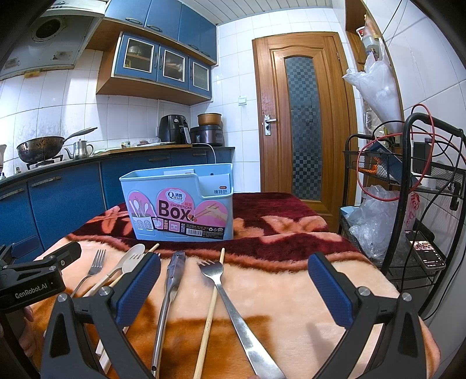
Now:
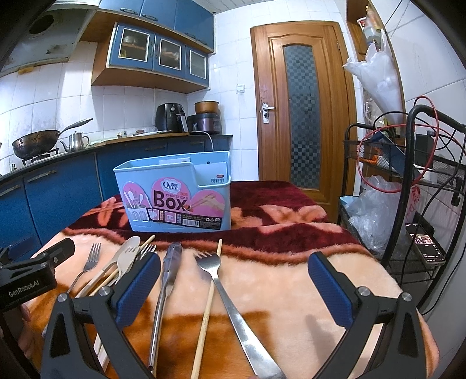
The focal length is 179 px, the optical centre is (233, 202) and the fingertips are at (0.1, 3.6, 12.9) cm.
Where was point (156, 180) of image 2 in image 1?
[161, 190]
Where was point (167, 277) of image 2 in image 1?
[171, 284]
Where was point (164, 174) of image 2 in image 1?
[169, 184]
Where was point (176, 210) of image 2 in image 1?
[181, 219]
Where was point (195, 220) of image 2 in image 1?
[199, 229]
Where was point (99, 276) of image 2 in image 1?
[104, 281]
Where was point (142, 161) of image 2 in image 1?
[147, 171]
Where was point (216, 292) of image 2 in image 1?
[218, 297]
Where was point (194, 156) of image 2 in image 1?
[198, 167]
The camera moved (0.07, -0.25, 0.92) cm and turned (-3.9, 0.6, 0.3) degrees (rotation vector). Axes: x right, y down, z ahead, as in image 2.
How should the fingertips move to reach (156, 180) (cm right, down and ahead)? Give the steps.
In image 1: (161, 190)
Lens distortion: small
Corrected for the turn = (161, 190) rotated by (3.9, -0.6, -0.3) degrees = (158, 178)
Shift in x = 158 - 156 = 2 px, too small to triangulate
Estimated depth ≈ 24.4 cm
Right of the camera ≈ -11.4 cm
Down from the camera ≈ -3.3 cm
From the fingertips = (right, down, depth) - fingertips = (-11.4, -3.3, 24.4) - (0.1, 3.6, 12.9) = (-11.5, -6.9, 11.5) cm
Is that point where the fingertips would close? no
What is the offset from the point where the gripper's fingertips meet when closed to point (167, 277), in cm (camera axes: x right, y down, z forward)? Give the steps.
In image 1: (171, 284)
Lens distortion: too large to triangulate
Estimated depth ≈ 16.8 cm
Right of the camera ≈ -7.0 cm
Down from the camera ≈ 8.0 cm
From the fingertips = (right, down, depth) - fingertips = (-7.0, 8.0, 16.8) - (0.1, 3.6, 12.9) = (-7.1, 4.4, 3.9) cm
Is that point where the fingertips would close? no
